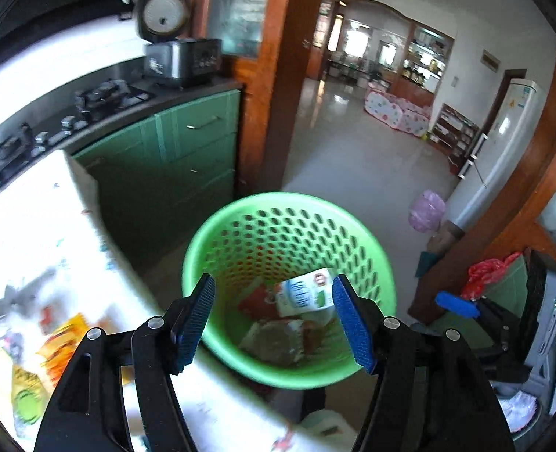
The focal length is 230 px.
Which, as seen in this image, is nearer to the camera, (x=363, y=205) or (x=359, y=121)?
(x=363, y=205)

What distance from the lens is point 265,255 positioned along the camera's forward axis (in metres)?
0.431

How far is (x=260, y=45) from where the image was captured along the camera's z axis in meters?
0.691

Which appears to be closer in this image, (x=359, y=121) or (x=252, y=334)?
(x=252, y=334)

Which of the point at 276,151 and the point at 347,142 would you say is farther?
the point at 347,142

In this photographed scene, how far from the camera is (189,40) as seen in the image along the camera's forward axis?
57.9cm

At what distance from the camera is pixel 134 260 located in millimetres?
867

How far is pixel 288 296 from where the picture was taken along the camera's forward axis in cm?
38.8

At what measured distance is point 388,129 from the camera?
293.1 cm

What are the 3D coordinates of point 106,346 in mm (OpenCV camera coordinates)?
(-64, 46, 57)

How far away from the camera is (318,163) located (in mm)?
1865

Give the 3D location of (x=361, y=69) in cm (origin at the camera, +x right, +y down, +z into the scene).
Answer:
(197.6, -361.7, 408.5)

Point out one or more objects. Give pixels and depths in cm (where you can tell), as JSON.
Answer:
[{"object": "gas hob", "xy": [103, 97], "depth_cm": 54.3}, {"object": "white table", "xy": [33, 240]}, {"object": "fridge", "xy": [499, 144]}, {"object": "rice cooker", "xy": [180, 60], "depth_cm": 57.6}, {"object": "green perforated waste basket", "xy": [291, 218], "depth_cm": 37.6}, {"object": "pink bag", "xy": [426, 211], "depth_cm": 143.0}]

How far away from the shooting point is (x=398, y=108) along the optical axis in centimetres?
278.3

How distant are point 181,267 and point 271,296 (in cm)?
78.5

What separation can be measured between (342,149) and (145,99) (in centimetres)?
191.2

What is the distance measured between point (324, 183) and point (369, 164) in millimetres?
709

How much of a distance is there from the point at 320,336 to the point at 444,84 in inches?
166.00
